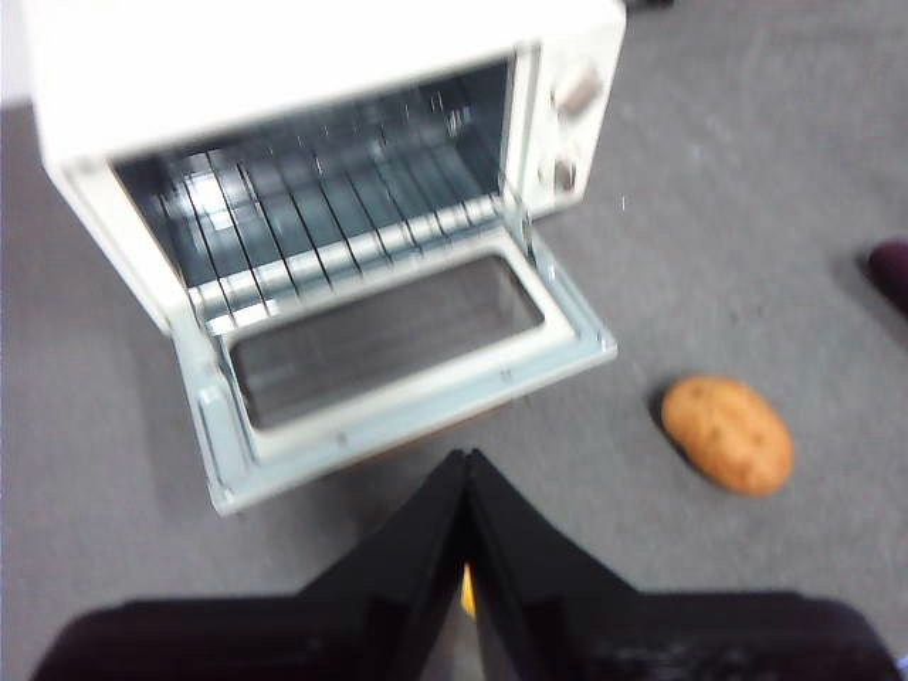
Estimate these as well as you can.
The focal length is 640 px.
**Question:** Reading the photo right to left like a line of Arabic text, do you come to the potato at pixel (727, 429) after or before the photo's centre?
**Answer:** before

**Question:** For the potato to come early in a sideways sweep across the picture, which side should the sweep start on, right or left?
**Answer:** right

